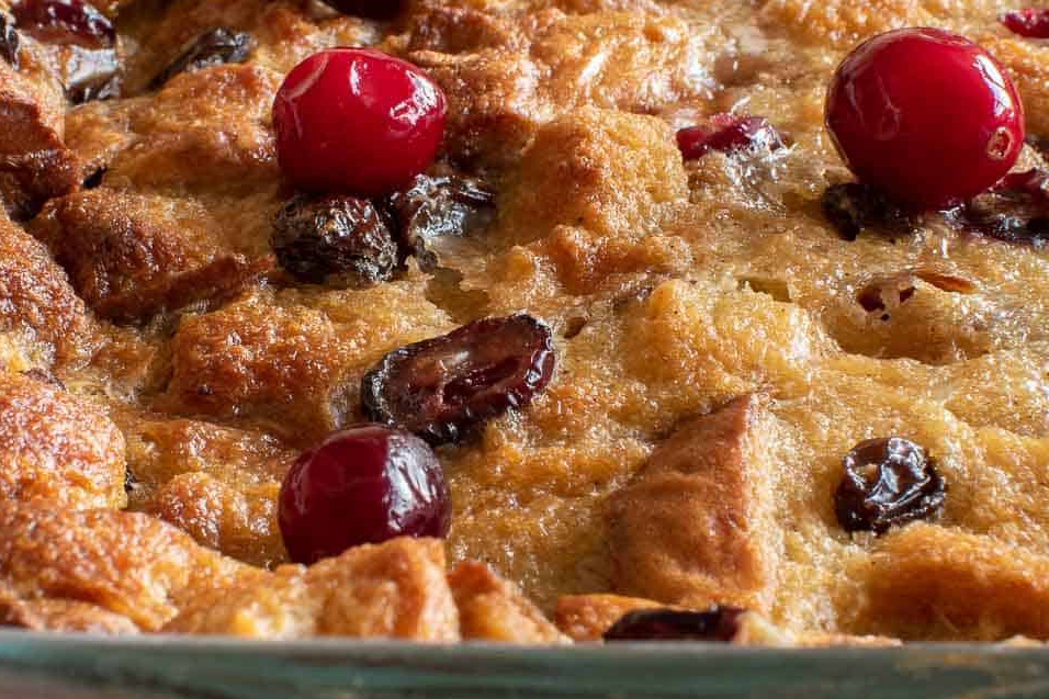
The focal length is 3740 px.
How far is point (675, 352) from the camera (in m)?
0.336
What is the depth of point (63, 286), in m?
0.351
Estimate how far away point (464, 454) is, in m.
0.328
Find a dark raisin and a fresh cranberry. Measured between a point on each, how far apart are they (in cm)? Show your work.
Dark raisin: at (461, 378), depth ≈ 33.2 cm
Fresh cranberry: at (925, 116), depth ≈ 34.6 cm
Offset in the image plane ≈ 4.9 cm
Depth offset = 34.6 − 33.2 = 1.4 cm
Total distance = √(offset in the image plane² + depth offset²) = √(4.9² + 1.4²) = 5.1 cm
